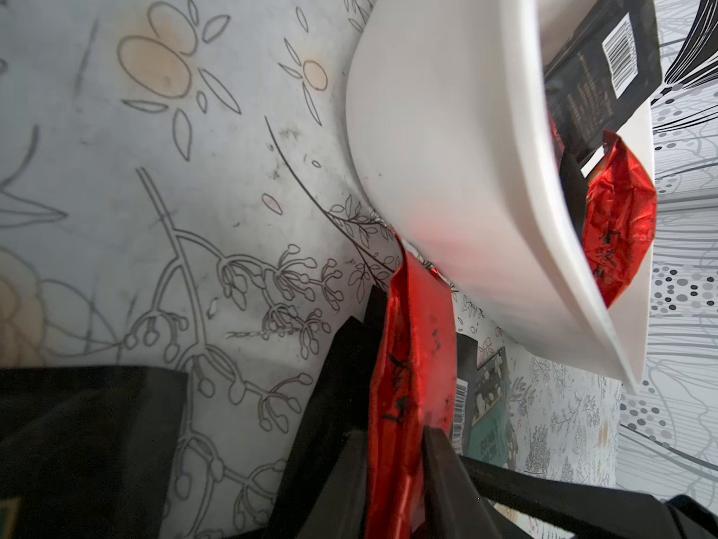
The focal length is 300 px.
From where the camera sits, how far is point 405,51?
7.2cm

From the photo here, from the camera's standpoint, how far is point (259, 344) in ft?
0.283

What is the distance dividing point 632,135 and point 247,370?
260mm

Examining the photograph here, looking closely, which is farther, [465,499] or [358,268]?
[358,268]

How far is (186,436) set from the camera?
76 millimetres

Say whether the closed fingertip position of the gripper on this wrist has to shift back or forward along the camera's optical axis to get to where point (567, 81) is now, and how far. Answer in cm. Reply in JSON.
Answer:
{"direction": "forward", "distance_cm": 4.6}

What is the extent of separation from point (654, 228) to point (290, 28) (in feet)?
0.571

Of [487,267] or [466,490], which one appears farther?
[487,267]

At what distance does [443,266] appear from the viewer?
118 millimetres

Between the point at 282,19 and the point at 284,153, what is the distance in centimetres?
3.5

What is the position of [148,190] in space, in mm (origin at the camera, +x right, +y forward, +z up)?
(-45, 71, 16)

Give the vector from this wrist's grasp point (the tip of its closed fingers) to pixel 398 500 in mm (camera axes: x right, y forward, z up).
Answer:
(-1, -18, -4)

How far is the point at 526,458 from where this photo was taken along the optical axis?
218 millimetres

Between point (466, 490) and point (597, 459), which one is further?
point (597, 459)

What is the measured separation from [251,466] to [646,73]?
252 millimetres

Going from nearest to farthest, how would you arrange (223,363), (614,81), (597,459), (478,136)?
(478,136), (223,363), (614,81), (597,459)

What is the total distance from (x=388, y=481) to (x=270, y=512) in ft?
0.117

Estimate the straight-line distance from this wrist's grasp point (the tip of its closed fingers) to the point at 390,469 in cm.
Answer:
1.4

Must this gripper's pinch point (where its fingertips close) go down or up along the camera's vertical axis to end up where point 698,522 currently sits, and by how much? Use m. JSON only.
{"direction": "down", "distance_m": 0.038}

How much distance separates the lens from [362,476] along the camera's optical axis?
7.4 cm

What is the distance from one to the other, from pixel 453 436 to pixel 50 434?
0.114 meters

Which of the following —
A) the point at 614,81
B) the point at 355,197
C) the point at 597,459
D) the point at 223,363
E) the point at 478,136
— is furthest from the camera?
the point at 597,459

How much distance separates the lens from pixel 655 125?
0.463m

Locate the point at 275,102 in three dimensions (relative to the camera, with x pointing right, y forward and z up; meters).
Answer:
(-0.023, 0.088, 0.044)

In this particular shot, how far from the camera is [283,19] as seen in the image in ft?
0.293

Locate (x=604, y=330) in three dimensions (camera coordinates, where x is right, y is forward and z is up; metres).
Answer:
(0.078, 0.088, -0.018)

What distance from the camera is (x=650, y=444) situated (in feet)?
1.697
